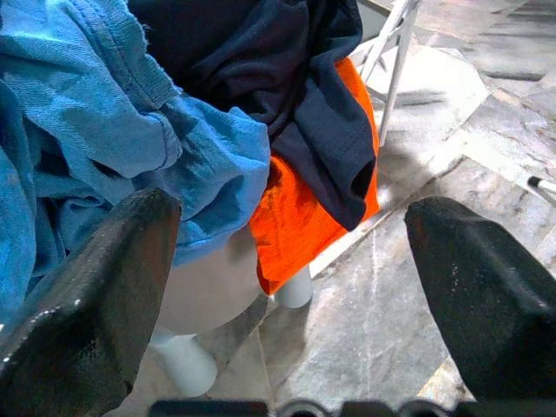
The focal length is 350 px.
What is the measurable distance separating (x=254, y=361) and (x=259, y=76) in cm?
62.5

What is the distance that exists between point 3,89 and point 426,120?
1.161 metres

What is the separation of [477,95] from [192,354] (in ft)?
3.895

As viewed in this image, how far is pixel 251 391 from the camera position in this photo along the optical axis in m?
0.663

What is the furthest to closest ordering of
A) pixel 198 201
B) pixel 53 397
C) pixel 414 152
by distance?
pixel 414 152 > pixel 198 201 > pixel 53 397

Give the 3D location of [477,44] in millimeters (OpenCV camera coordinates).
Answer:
(769, -623, 1354)

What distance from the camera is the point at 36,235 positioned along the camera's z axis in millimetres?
151

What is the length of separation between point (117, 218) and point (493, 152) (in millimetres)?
1177

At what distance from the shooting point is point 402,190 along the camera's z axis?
37.32 inches

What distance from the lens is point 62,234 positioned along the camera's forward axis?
0.160m

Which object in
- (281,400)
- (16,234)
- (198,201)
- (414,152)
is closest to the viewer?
(16,234)

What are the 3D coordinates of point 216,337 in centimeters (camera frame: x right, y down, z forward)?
(-12.8, 27.1, 71.7)

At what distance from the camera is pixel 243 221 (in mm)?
194

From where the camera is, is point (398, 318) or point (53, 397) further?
point (398, 318)

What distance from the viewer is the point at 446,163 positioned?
1.006 meters

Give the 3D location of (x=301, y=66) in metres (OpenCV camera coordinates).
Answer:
(0.014, -0.086, 0.216)

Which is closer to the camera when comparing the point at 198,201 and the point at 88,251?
the point at 88,251

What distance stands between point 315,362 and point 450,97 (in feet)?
3.170

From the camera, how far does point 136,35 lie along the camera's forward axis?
0.136 metres

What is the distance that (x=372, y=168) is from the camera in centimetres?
19.6

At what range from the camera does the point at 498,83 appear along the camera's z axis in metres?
1.219

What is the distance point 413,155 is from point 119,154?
1001 millimetres
